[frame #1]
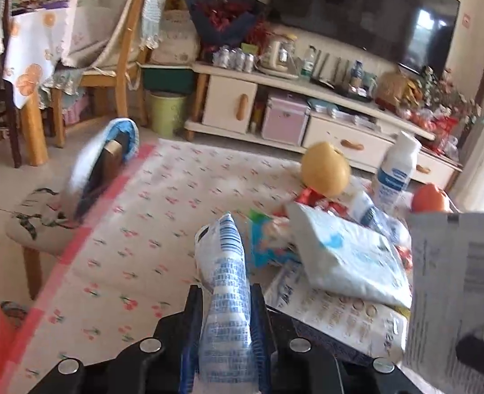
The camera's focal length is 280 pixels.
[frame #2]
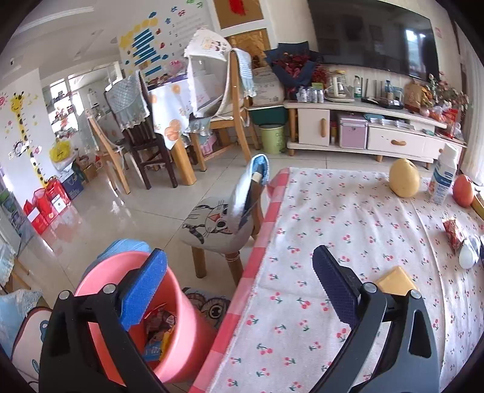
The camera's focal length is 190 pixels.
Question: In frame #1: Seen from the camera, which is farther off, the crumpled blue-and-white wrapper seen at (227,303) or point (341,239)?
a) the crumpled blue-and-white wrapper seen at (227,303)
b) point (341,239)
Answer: b

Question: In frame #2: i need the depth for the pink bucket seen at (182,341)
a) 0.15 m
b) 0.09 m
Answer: a

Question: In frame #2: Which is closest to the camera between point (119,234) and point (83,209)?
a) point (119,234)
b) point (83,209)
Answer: a

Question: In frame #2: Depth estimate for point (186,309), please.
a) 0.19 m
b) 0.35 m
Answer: a

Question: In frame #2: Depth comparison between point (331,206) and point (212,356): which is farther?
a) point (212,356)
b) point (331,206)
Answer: b

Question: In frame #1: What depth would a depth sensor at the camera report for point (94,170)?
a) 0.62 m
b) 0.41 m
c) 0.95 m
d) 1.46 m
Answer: b

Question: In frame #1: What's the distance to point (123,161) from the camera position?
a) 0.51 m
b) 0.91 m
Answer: a

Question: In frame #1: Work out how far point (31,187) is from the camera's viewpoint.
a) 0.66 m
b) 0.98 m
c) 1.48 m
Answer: b

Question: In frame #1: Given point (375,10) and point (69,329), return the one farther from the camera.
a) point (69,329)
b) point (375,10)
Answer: b

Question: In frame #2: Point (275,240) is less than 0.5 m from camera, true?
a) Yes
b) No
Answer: a

